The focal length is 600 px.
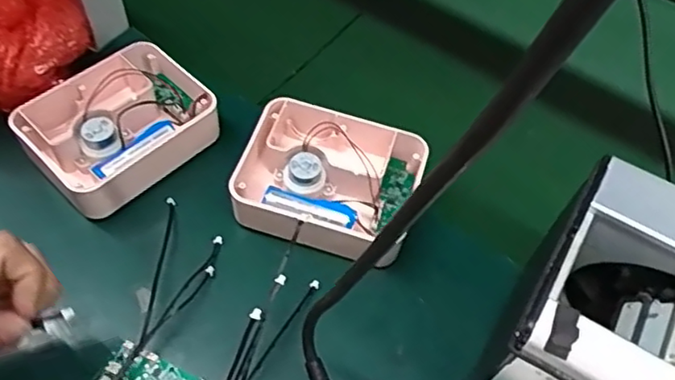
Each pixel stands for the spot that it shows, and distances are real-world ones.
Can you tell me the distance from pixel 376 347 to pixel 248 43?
1.911 ft

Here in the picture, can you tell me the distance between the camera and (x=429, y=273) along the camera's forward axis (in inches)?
17.38

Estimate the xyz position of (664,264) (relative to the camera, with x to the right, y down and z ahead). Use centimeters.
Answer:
(16.7, 3.8, 30.7)

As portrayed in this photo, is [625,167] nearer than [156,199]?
Yes

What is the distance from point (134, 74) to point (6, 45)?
0.10 meters

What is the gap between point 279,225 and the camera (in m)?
0.43

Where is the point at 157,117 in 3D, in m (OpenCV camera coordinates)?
(-0.140, -0.057, 0.467)

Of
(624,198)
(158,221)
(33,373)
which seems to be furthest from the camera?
(158,221)

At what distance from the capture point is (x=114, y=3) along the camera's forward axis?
51.0 centimetres

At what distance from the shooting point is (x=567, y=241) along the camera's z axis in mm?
298

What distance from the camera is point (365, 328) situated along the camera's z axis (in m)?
0.40

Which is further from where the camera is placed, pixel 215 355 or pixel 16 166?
pixel 16 166

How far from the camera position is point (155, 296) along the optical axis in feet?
1.33

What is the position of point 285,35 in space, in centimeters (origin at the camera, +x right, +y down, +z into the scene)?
(-7.8, -23.1, 89.9)

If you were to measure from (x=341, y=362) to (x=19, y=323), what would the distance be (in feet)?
0.62

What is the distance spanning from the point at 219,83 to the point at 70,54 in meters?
0.42

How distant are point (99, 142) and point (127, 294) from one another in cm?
11.5

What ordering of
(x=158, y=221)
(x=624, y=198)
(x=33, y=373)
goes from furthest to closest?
(x=158, y=221) > (x=33, y=373) > (x=624, y=198)

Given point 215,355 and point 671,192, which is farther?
point 215,355

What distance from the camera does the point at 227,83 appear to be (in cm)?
90.6

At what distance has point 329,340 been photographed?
0.39 m

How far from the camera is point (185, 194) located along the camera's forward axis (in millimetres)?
460

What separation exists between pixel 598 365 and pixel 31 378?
1.168 feet
